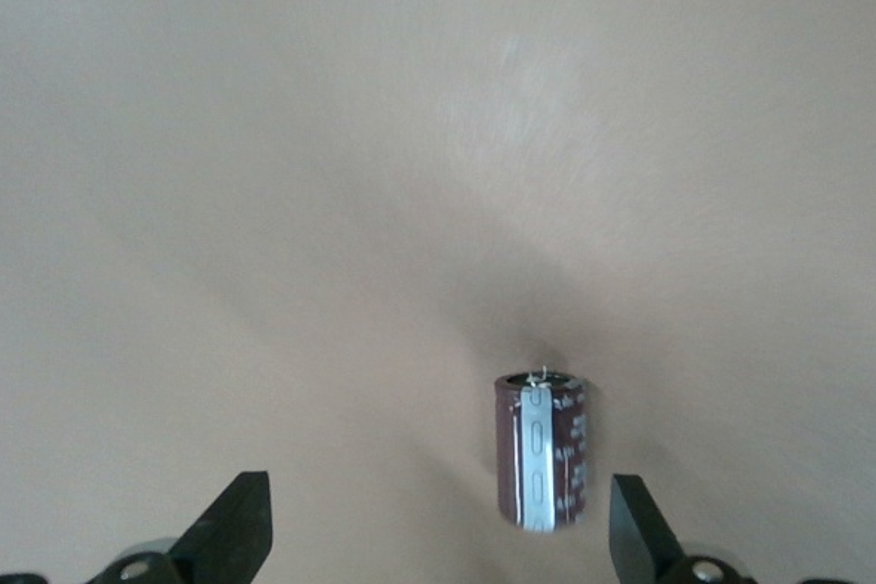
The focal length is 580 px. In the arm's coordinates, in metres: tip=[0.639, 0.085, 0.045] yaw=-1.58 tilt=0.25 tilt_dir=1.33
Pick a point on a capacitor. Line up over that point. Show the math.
Capacitor: pixel (539, 406)
Going straight down, the gripper lands at: (484, 447)
Offset right in the picture: about 0.025 m
Offset up in the picture: about 0.023 m
Picture right, in the arm's axes = (cos(yaw), sin(yaw)) = (cos(-1.58), sin(-1.58)) = (-0.009, -1.000)
Picture up, in the arm's axes = (-sin(yaw), cos(yaw)) = (1.000, -0.009)
Move = offset right * picture right + offset up * picture up = 0.025 * (-0.009, -1.000) + 0.023 * (1.000, -0.009) = (0.023, -0.025) m
Goal = tip + move = (0.639, 0.085) + (0.023, -0.025) = (0.662, 0.060) m
Length of the move = sqrt(0.023^2 + (-0.025)^2) = 0.034 m
Lined up before moving (within 0.02 m)? 0.034 >= 0.02, so no
